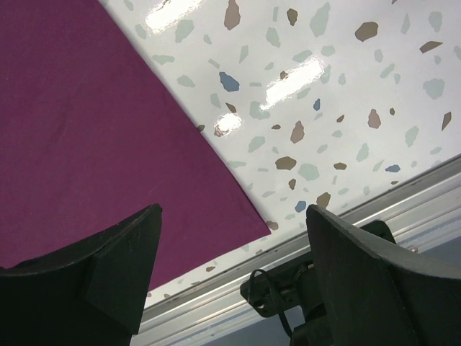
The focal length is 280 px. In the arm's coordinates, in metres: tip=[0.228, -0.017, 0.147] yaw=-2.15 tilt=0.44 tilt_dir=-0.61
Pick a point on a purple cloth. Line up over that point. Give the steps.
Purple cloth: pixel (99, 145)
Spot straight below the gripper: (233, 134)
Gap right in the picture ≈ -0.130 m
Gap up in the picture ≈ -0.010 m
Picture right, in the arm's axes = (cos(yaw), sin(yaw)) = (cos(-2.15), sin(-2.15)) = (-0.547, -0.837)
Picture up, in the arm's axes = (-sin(yaw), cos(yaw)) = (0.837, -0.547)
Move = gap right · picture right + gap up · picture up = -0.130 · (-0.547, -0.837) + (-0.010) · (0.837, -0.547) = (0.063, 0.114) m
Goal = tip + move = (0.228, -0.017) + (0.063, 0.114) = (0.291, 0.097) m
Distance to move = √(0.063² + 0.114²) = 0.130 m
Lined up already (within 0.02 m)? 0.130 ≥ 0.02, so no
